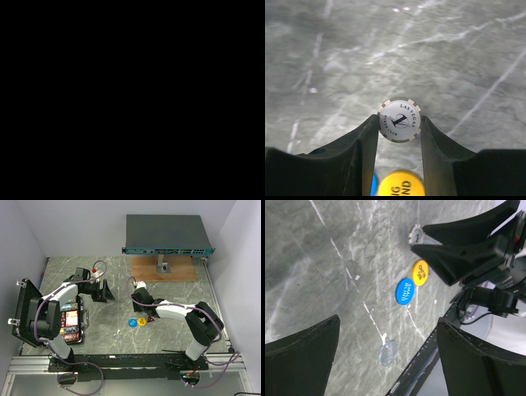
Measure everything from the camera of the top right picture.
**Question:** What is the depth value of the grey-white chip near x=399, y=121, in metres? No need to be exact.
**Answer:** 0.15 m

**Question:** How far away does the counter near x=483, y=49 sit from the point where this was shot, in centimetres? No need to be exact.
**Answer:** 17 cm

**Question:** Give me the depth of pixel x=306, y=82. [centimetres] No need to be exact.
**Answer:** 20 cm

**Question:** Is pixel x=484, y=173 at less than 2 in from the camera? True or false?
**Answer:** true

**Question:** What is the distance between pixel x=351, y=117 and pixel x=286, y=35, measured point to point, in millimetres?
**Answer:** 112 mm

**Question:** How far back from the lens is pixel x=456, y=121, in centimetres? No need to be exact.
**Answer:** 18 cm

